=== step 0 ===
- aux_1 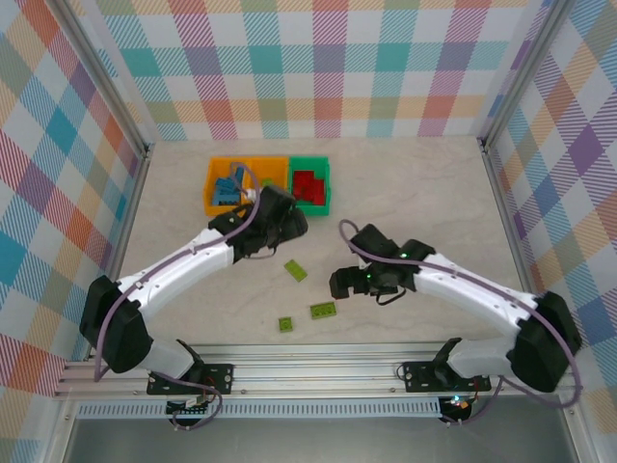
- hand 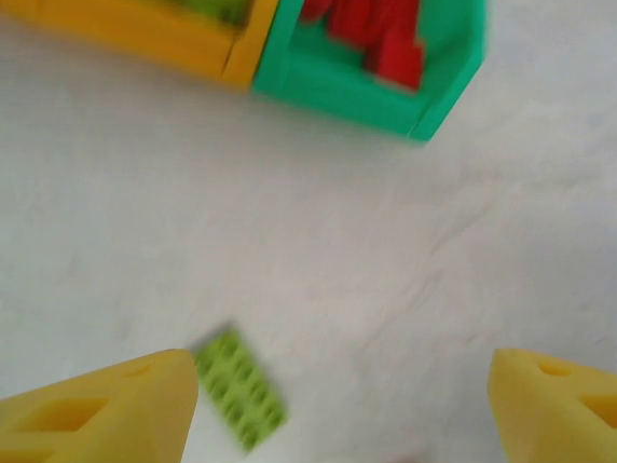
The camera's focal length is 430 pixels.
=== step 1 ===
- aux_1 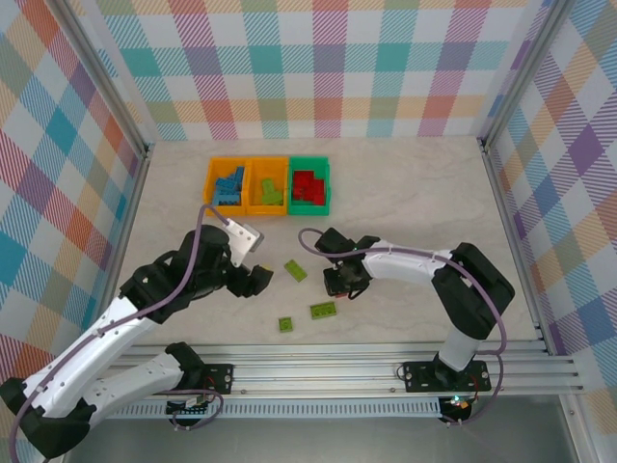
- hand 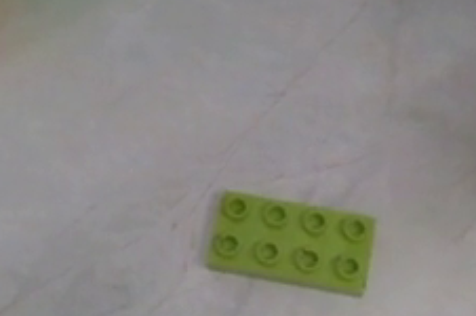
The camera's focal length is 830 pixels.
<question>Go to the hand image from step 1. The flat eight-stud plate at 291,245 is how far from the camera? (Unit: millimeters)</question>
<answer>330</answer>
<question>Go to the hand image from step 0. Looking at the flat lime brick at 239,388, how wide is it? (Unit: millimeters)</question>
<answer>32</answer>
